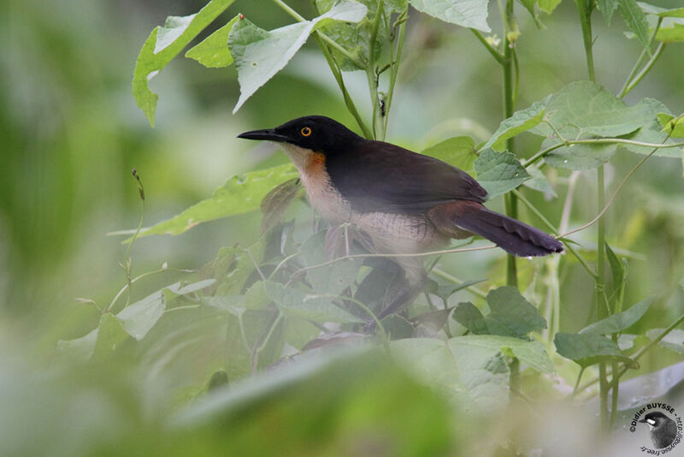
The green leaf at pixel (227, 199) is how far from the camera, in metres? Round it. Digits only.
0.65
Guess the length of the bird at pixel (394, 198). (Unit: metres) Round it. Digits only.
0.20
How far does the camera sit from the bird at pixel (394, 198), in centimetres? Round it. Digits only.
63
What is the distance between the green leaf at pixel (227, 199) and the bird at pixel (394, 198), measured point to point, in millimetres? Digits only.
104
